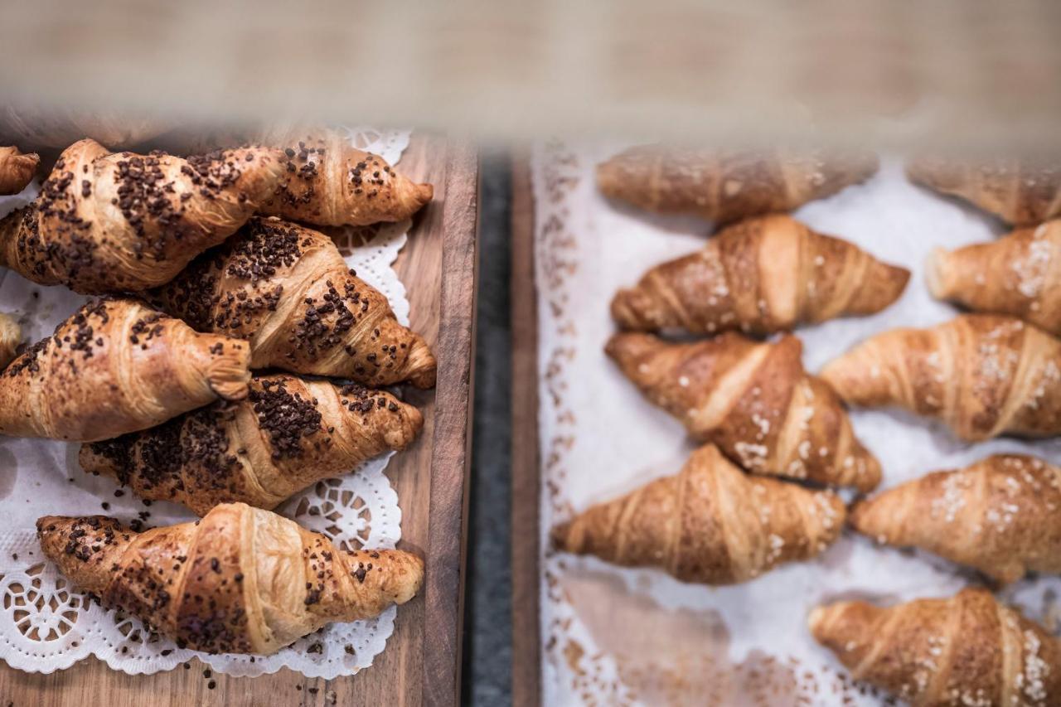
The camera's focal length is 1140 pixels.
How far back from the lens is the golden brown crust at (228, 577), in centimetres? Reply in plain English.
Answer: Somewhere near 40.4 cm.
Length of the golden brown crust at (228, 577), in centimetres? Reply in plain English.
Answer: 13.3 cm end to end.
